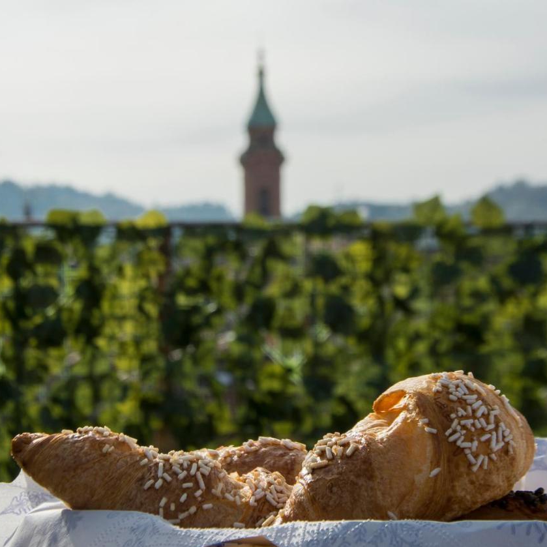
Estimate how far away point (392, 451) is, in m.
0.588
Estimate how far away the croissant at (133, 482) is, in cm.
58.1
